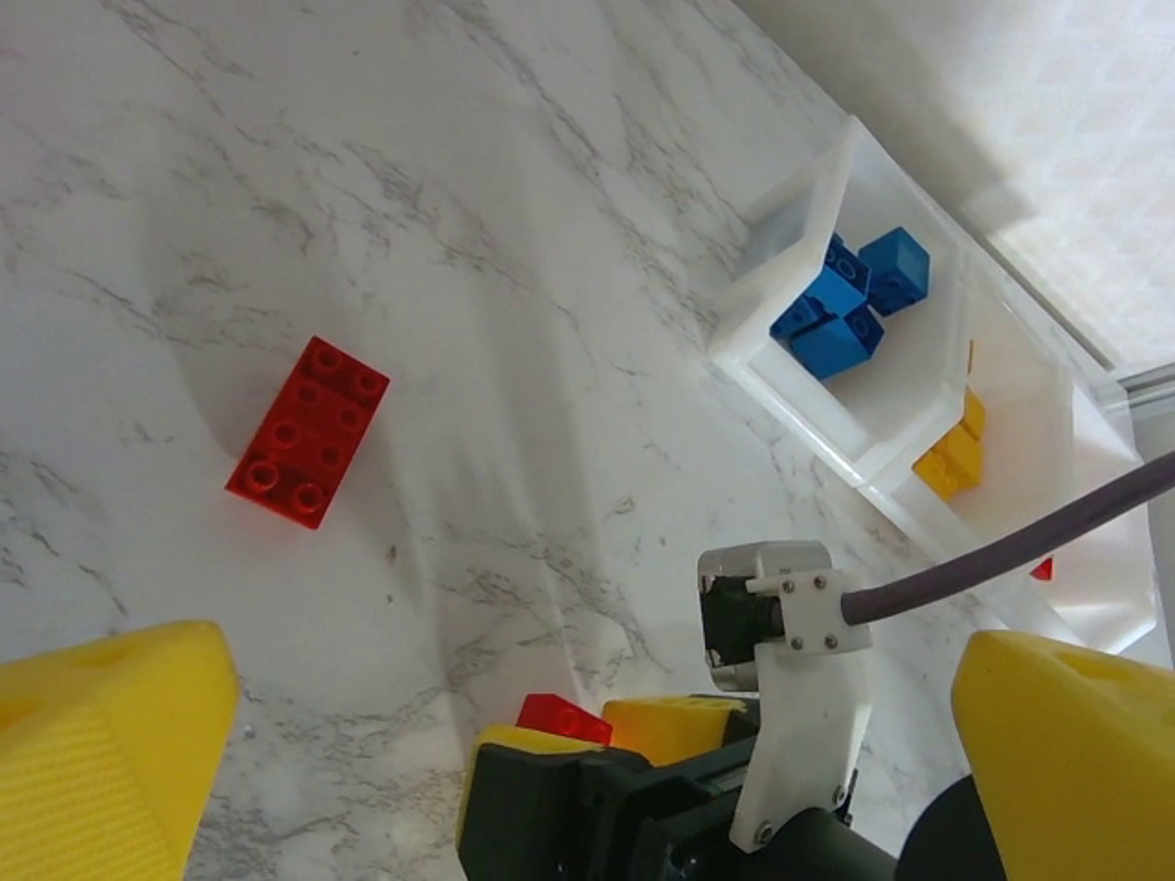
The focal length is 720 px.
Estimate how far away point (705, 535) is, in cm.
36.6
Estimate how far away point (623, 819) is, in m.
0.181
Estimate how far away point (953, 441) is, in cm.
47.0
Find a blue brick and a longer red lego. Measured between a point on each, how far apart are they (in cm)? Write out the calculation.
Blue brick: pixel (900, 261), depth ~ 43.2 cm
Longer red lego: pixel (290, 468), depth ~ 23.8 cm
Gap in the image plane ~ 31.1 cm
Depth gap = 43.2 - 23.8 = 19.4 cm
Straight-line distance = sqrt(gap in the image plane**2 + depth gap**2) = sqrt(31.1**2 + 19.4**2) = 36.7 cm
